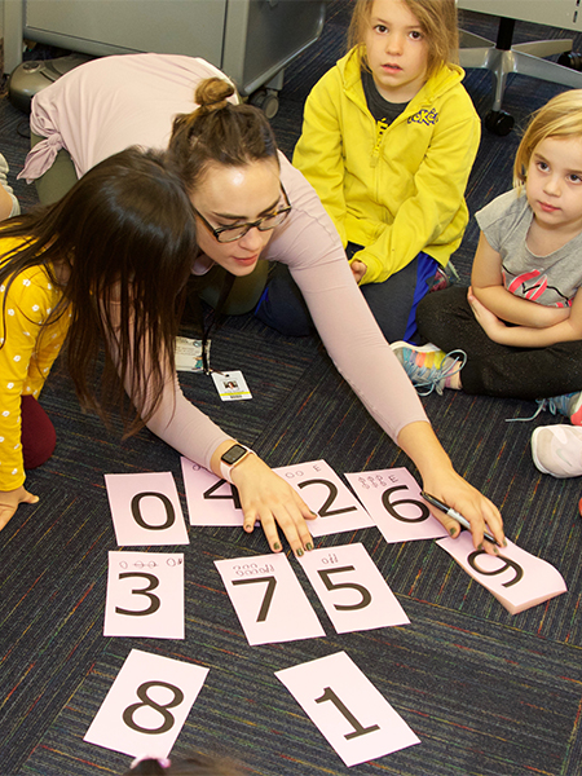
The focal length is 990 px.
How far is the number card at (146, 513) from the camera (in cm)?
190.0
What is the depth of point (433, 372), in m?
2.29
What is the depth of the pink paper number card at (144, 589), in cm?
171.8
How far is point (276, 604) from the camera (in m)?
1.73
